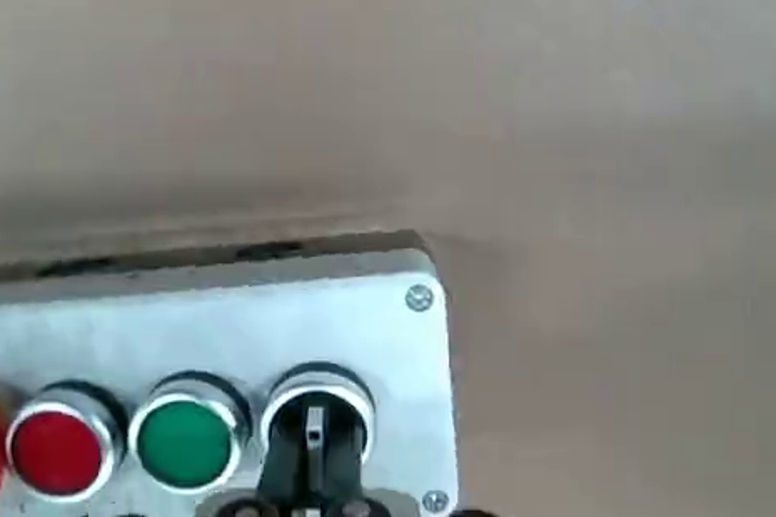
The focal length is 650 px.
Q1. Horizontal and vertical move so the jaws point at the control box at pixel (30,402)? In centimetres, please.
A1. Left 7.2 centimeters, up 1.1 centimeters

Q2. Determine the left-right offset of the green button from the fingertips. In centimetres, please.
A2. Left 3.5 centimeters

